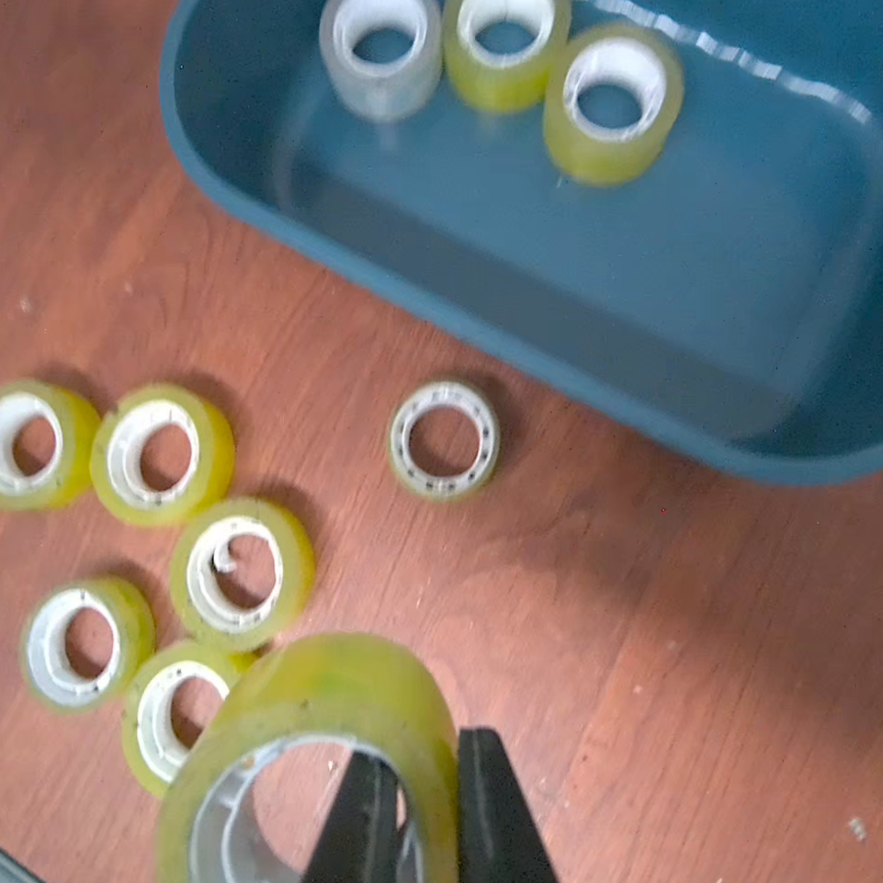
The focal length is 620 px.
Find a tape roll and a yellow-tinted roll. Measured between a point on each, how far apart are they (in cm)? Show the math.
Tape roll: at (622, 56), depth ≈ 22.7 cm
Yellow-tinted roll: at (22, 401), depth ≈ 23.4 cm
Gap in the image plane ≈ 25.4 cm
Depth gap = 23.4 - 22.7 = 0.7 cm
Distance = √(gap in the image plane² + depth gap²) = √(25.4² + 0.7²) = 25.4 cm
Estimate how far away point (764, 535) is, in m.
0.214
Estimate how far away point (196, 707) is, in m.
0.224
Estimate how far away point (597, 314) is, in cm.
22.8
